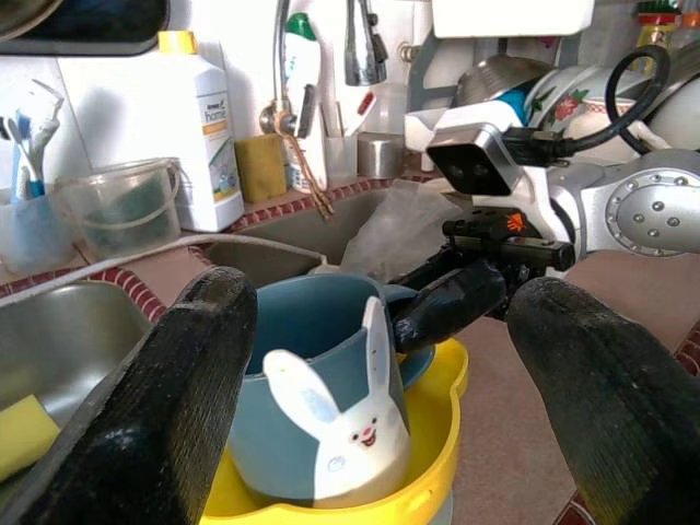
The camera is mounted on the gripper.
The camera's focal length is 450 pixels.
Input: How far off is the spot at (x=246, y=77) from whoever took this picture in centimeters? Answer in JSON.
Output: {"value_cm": 62.6}
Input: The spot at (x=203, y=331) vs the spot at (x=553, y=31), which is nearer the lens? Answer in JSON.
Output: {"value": "spot at (x=203, y=331)"}
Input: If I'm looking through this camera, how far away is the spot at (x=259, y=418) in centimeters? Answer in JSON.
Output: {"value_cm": 17.1}
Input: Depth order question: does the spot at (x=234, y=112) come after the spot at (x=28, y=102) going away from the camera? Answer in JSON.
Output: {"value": true}
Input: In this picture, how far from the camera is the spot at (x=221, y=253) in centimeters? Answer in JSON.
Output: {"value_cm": 56.2}
